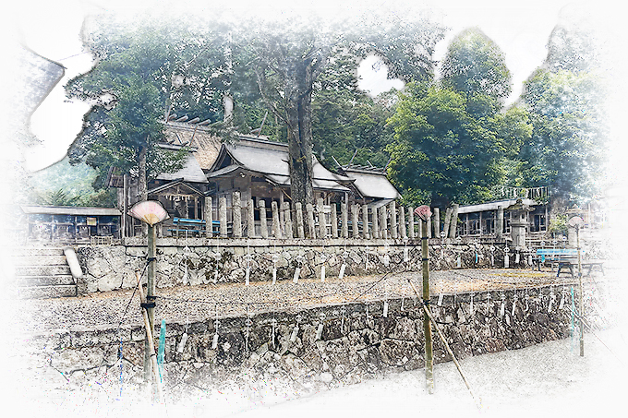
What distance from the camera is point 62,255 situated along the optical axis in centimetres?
769

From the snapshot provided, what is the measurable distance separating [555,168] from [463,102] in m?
5.69

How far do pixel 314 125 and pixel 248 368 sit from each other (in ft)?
56.6

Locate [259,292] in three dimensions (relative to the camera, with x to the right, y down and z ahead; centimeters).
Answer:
(-90, 136, 768)

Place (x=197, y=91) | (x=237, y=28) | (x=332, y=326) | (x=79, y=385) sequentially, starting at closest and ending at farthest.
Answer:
1. (x=79, y=385)
2. (x=332, y=326)
3. (x=237, y=28)
4. (x=197, y=91)

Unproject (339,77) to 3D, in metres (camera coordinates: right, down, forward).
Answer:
(1.18, -6.07, 21.69)

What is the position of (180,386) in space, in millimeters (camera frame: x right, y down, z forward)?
(-1276, 1695, 4477)

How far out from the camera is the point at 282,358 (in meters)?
5.21

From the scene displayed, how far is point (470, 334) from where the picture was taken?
7203 mm

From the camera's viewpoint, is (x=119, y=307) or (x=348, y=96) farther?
(x=348, y=96)

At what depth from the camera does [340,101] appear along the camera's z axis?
23.7 m

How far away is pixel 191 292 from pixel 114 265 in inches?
53.3

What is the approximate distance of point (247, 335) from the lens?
5.04m

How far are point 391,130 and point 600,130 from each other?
35.0 ft

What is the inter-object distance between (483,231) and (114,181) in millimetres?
18018

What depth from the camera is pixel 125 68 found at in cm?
1309

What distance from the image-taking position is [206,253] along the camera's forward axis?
857 cm

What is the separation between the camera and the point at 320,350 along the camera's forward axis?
18.0 feet

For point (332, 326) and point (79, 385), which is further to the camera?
point (332, 326)

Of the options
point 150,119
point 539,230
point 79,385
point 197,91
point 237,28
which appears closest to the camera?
point 79,385

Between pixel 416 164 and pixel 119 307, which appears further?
pixel 416 164

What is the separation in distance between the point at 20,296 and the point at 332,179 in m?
13.0

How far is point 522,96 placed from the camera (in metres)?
22.5
